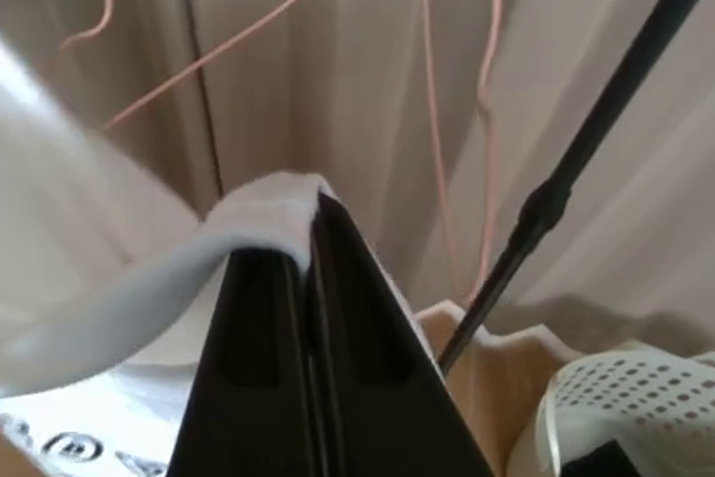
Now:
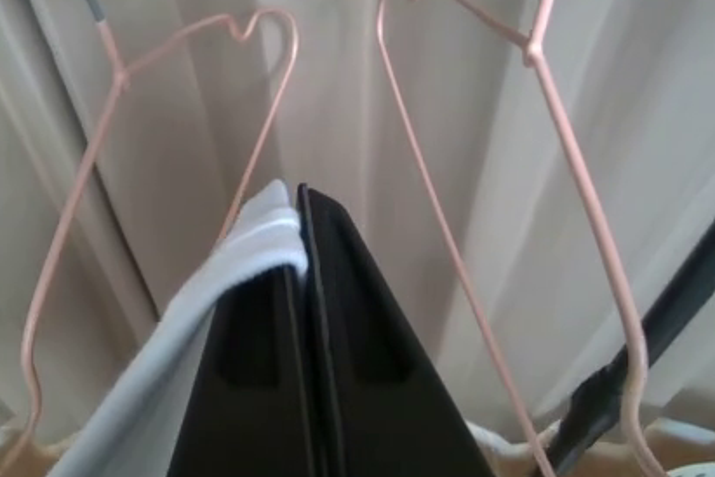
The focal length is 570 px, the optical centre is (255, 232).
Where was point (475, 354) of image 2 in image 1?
[481, 232]
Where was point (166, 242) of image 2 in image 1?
[236, 58]
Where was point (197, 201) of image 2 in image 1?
[271, 23]
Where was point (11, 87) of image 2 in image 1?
out of view
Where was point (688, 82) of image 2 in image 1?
out of view
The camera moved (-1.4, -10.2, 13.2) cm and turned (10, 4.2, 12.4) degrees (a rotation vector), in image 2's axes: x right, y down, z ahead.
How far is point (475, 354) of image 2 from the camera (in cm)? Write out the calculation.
Same point in image 1: (481, 232)
Lens distortion: small
Without the rotation = (481, 232) rotated by (-10, -4.2, -12.4) degrees = (441, 287)
Parallax in y = 287 - 354 = -67 px
Pixels from centre = 287 - 232 = 55 px
Depth = (focal length * move down - pixels from centre * move ahead) / parallax = (570 * (-10.2) - 55 * 13.2) / (-67) = (-5814 - 726) / (-67) = -6540 / (-67) = 97.6 cm
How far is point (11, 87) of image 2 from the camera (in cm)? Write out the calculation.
Same point in image 1: out of view, so can't triangulate
Estimated depth ≈ 56.0 cm
